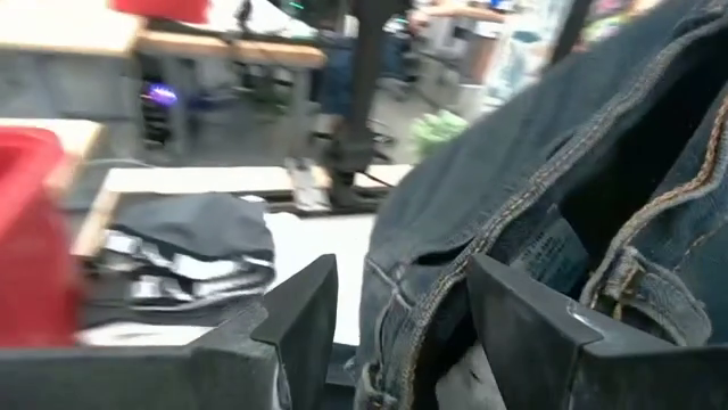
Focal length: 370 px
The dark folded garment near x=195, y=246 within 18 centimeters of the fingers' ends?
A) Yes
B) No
B) No

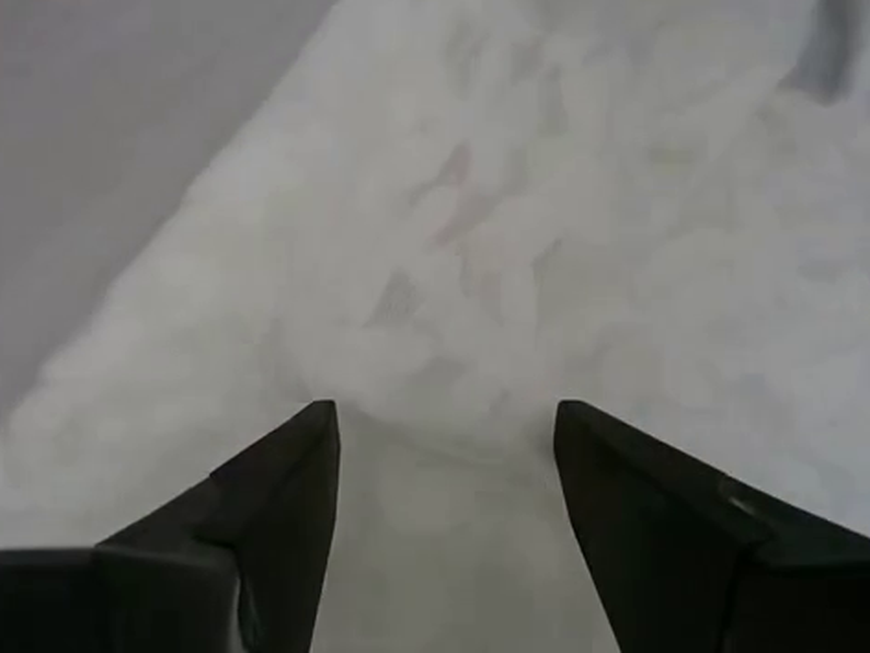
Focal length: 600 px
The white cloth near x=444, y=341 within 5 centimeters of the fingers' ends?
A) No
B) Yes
B) Yes

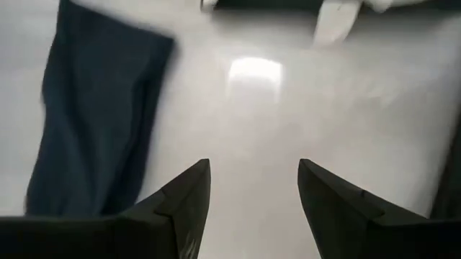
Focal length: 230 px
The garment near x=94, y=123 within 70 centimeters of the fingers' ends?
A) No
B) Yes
B) Yes

